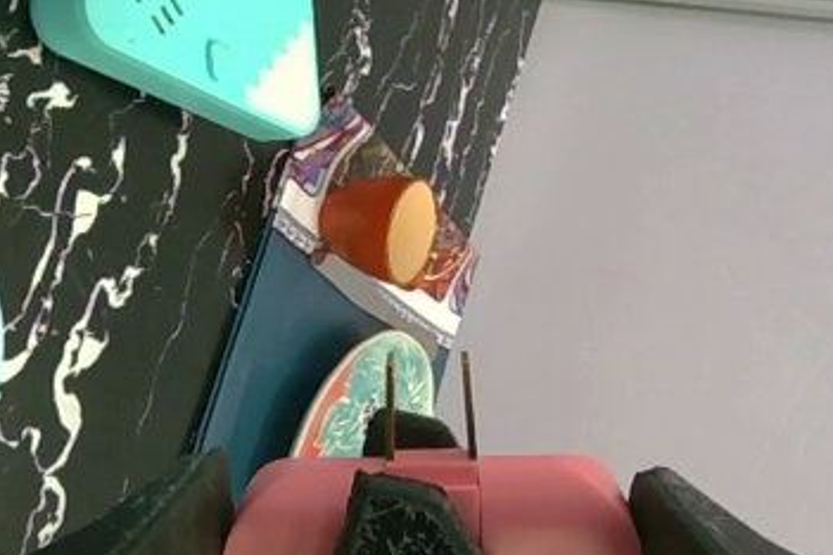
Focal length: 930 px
- Robot, how far are your fingertips from the socket at (x=186, y=3)?
- 0.284 m
